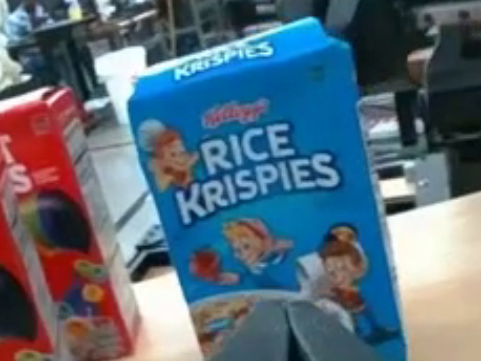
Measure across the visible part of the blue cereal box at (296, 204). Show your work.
Physical size ≈ 7.3 cm
Edge pixels: (164, 231), (376, 188)
Size in the image = √((376 − 164)² + (231 − 188)²) = 216 px
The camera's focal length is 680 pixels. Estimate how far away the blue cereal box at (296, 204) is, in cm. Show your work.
Depth = focal length × physical size / size in the image = 680 × 7.3 / 216 = 23.0 cm
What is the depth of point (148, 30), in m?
4.744
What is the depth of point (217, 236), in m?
0.233
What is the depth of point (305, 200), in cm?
22.8
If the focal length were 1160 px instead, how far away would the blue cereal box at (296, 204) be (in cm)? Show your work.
Depth = focal length × physical size / size in the image = 1160 × 7.3 / 216 = 39.2 cm
